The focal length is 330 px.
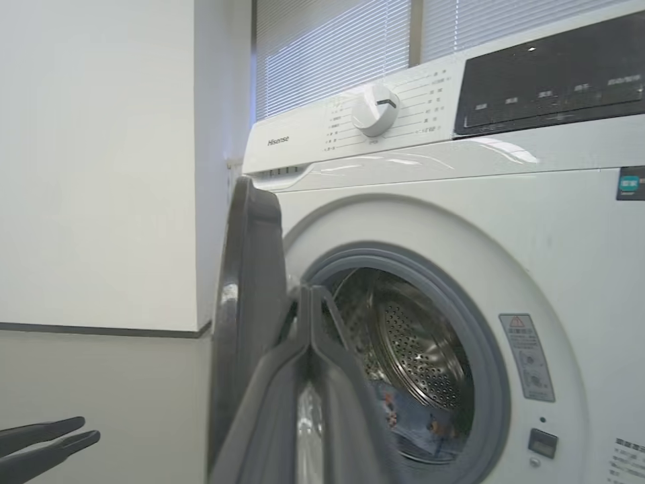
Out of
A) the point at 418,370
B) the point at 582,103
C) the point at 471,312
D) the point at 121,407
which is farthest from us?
the point at 121,407

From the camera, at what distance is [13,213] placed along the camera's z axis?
124.2cm

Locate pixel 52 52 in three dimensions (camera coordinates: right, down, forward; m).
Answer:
(-1.041, -0.733, 1.142)

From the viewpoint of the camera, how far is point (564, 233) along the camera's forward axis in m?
0.266

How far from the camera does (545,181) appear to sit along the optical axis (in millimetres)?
271

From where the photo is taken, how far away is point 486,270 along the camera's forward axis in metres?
0.319

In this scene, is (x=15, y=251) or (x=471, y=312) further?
(x=15, y=251)

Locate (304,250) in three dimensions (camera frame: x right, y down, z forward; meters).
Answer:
(-0.024, 0.012, 0.454)

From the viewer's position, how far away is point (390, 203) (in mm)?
370

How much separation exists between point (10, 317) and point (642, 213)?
6.441 ft

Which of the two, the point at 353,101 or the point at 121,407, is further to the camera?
the point at 121,407

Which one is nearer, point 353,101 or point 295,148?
point 353,101

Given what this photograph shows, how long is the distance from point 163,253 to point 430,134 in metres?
1.260

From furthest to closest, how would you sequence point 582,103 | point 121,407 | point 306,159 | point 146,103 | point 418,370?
1. point 146,103
2. point 121,407
3. point 418,370
4. point 306,159
5. point 582,103

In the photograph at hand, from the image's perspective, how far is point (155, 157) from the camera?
1.246m

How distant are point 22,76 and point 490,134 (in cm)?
166.5

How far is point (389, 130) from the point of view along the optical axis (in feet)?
1.146

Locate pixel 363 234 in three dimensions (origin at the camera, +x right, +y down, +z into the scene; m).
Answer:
(0.049, -0.008, 0.399)

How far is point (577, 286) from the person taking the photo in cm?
26.2

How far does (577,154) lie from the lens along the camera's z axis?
0.842ft

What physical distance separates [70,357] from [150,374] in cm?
35.5

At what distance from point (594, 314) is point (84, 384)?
136.6cm

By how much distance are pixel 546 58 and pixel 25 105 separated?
1671 mm
